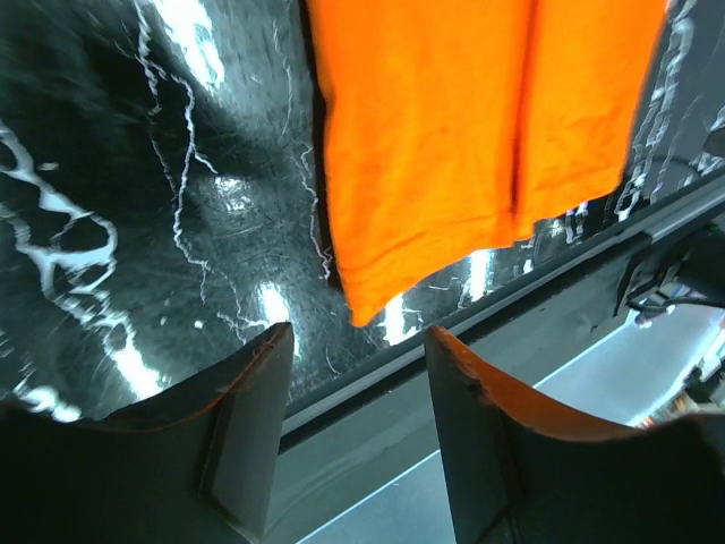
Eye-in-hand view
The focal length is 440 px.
<question>Moving forward 20 centimeters along where it's aimed, does the hand stay short of the orange cloth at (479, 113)? Reply YES or NO.</question>
<answer>NO</answer>
<question>Give the lateral move that would center the gripper on the orange cloth.</question>
<answer>5.4 centimeters right to line up with the orange cloth.</answer>
